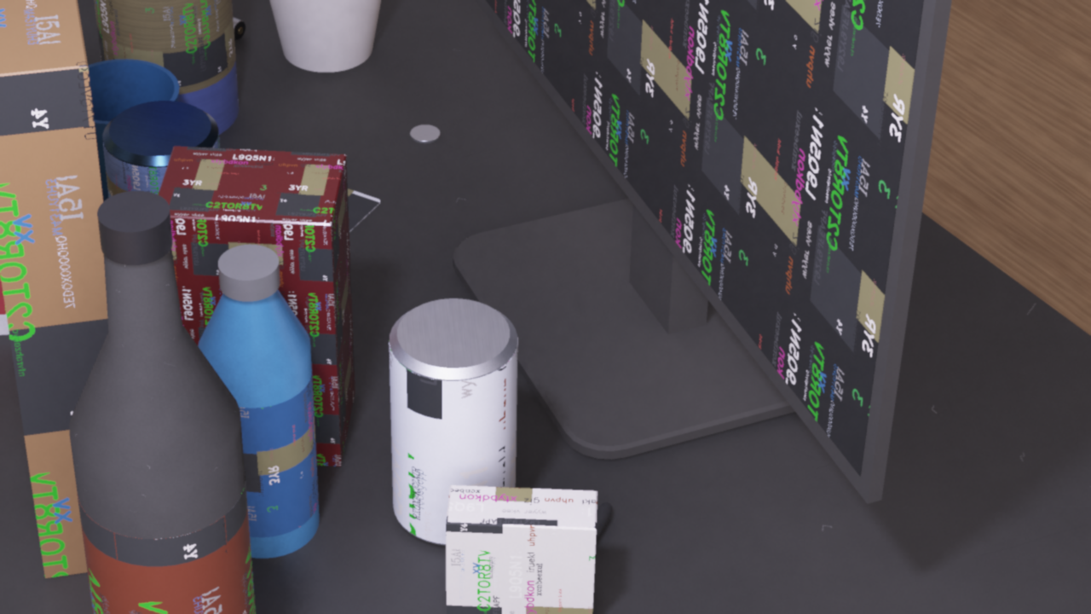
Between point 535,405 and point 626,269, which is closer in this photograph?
point 535,405

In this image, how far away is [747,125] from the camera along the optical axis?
122.6cm

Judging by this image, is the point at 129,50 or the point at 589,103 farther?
the point at 129,50

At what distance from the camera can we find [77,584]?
1258 millimetres

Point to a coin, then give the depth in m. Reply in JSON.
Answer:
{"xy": [424, 134], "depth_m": 1.597}

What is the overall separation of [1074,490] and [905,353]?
143mm

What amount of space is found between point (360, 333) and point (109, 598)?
0.36 m

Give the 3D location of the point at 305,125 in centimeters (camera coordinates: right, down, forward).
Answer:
(-16.0, -12.1, 160.6)

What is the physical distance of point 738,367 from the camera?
1.40m

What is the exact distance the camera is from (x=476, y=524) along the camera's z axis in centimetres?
119.9

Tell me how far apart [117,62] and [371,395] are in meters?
0.30

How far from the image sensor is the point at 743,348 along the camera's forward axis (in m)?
1.41

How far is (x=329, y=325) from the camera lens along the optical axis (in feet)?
4.18

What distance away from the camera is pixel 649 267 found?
142.3 centimetres

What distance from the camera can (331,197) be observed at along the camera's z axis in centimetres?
125.3

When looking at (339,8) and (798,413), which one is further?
(339,8)

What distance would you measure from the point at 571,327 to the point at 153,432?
426mm

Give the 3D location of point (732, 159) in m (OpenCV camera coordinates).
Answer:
(0.097, -0.076, 1.252)
